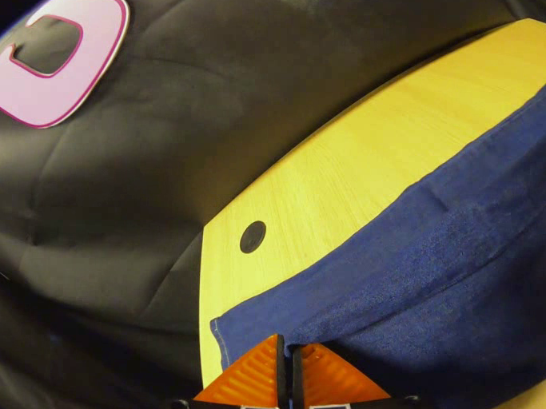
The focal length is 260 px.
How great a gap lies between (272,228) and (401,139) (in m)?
0.191

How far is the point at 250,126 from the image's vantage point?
37.4cm

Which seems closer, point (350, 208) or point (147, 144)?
point (350, 208)

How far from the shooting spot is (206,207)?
456 mm

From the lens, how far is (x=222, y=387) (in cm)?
7.2

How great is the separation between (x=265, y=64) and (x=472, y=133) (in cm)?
27.5

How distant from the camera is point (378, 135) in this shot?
0.885ft

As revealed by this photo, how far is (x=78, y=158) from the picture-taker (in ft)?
1.032

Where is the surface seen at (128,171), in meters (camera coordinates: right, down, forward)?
(-0.234, -0.066, 0.366)

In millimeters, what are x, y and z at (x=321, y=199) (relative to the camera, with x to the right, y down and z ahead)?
(53, -7, 275)

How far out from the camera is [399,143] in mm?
238

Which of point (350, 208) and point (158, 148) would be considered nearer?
point (350, 208)

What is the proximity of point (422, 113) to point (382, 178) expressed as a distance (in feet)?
0.370

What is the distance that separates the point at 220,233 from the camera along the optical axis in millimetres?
416

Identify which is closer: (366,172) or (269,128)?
(366,172)

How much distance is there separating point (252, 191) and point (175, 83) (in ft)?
0.757

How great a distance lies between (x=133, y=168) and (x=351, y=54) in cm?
38.0

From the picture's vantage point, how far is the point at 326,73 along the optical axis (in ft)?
1.045

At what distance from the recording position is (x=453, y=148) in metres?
0.182

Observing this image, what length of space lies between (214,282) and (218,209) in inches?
6.73

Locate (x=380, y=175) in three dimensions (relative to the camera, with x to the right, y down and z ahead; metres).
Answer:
(0.103, -0.034, 0.232)
